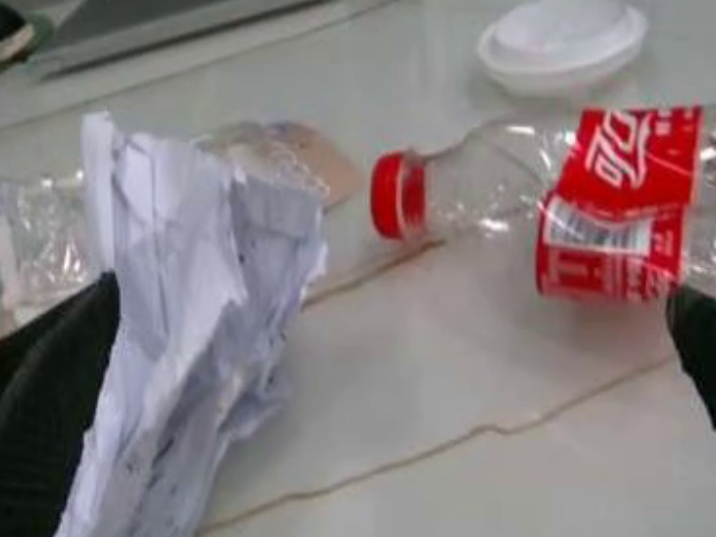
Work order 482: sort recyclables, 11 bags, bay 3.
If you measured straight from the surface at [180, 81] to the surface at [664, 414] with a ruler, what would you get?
roughly 421 millimetres
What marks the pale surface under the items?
Thin, wavy brown lines run across it.
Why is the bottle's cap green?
It's red, not green.
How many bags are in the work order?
The work order lists 11 bags.
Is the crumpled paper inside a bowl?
No, the crumpled paper is not inside a bowl.
